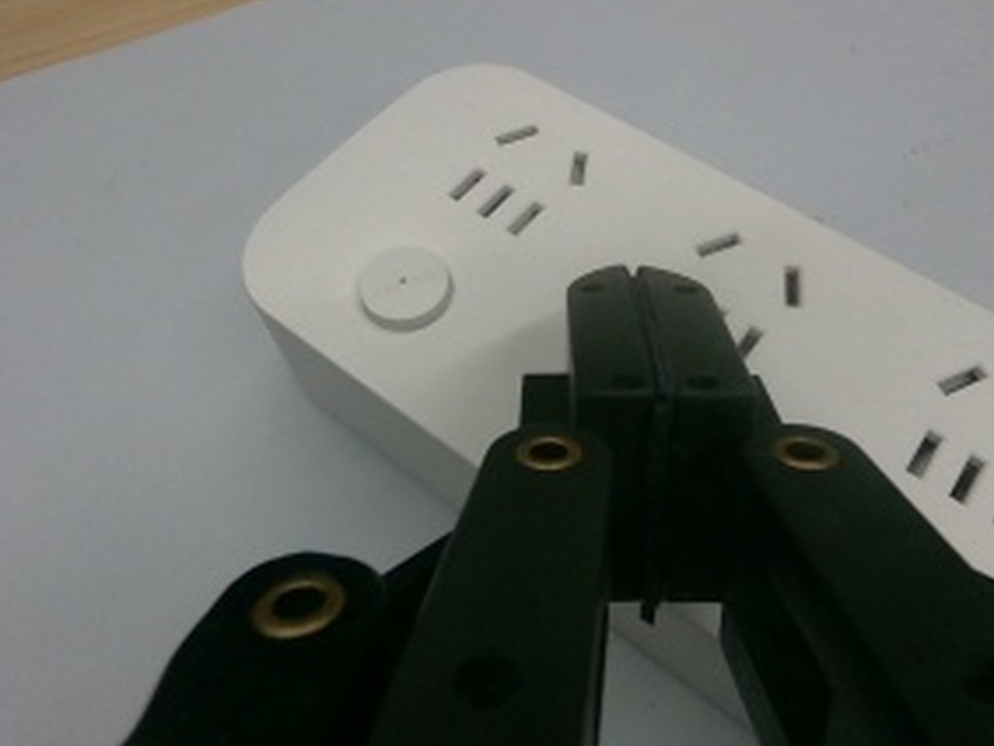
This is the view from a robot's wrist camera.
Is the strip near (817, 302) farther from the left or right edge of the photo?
Left
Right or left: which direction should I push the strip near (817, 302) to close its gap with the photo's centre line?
Left
